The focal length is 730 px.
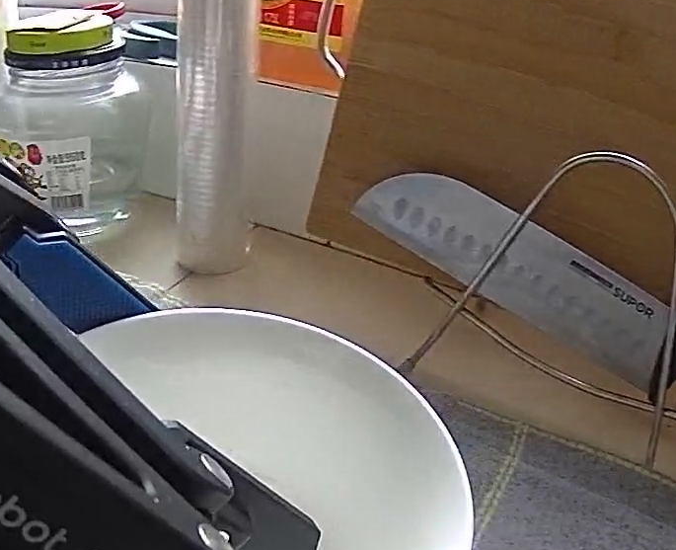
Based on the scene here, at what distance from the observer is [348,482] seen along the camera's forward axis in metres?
0.172

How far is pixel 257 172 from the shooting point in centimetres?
52.4

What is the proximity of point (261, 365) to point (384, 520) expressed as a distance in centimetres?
4.9

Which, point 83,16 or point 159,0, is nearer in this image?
point 83,16

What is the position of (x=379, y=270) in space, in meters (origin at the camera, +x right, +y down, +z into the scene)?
(0.028, -0.004, 0.503)

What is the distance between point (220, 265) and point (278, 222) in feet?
0.257

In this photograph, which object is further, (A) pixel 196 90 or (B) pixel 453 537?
(A) pixel 196 90

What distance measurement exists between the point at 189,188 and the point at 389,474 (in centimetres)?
32.3

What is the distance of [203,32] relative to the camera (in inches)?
15.94

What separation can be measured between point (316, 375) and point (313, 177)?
340 mm

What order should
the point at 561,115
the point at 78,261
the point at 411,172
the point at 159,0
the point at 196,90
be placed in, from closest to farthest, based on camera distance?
1. the point at 78,261
2. the point at 561,115
3. the point at 411,172
4. the point at 196,90
5. the point at 159,0

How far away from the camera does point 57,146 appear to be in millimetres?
447

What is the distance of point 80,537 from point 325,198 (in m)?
0.337

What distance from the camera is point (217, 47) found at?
40.8 cm

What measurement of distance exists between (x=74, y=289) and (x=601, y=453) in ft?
0.944

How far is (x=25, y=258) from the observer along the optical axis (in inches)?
6.75

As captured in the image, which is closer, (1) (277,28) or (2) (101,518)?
(2) (101,518)

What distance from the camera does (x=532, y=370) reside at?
418 mm

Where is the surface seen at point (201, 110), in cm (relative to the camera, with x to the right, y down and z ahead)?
(-7.8, -10.0, 42.8)

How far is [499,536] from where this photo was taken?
1.003 feet

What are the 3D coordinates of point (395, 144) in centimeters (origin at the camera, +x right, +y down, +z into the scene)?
(3.1, -7.0, 38.8)

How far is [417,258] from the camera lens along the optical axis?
393 millimetres

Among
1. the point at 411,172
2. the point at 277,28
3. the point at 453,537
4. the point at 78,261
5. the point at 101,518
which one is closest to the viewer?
the point at 101,518
